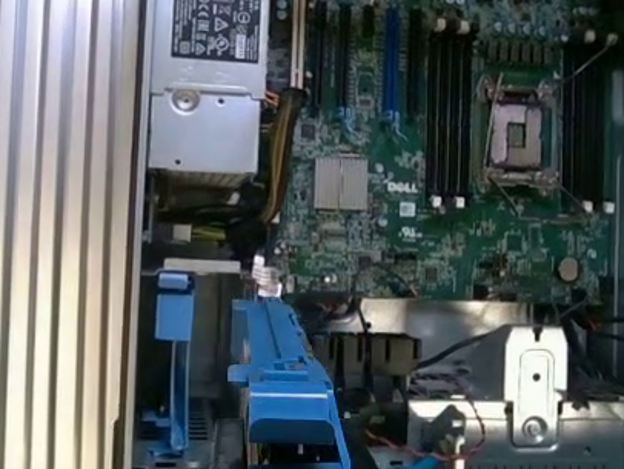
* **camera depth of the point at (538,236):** 55 centimetres
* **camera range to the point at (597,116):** 56 centimetres
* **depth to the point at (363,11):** 51 centimetres
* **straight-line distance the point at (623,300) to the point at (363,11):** 33 centimetres
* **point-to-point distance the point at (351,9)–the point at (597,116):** 24 centimetres
